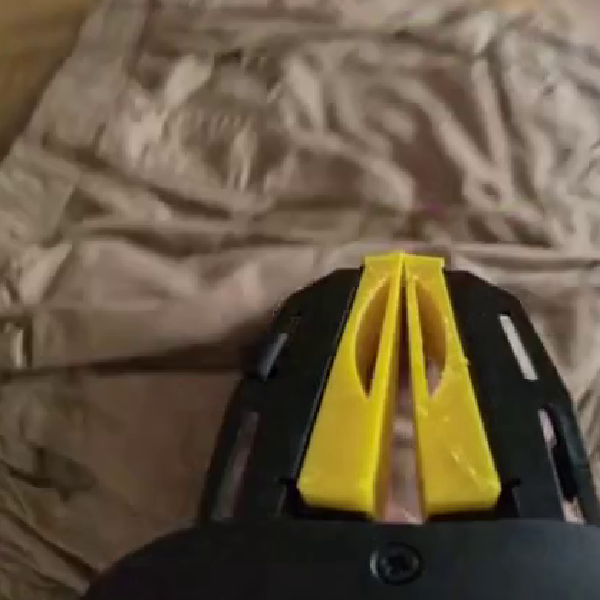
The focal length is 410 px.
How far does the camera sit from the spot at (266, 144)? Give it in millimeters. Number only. 278
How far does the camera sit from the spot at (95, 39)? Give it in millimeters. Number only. 289
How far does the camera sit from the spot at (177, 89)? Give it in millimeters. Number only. 285
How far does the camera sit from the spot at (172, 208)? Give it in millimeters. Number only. 257
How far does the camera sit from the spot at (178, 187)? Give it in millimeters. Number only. 256
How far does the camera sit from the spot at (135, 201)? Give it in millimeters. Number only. 251
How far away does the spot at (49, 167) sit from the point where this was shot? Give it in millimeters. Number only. 245
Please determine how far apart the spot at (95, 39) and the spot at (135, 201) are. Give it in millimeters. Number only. 176
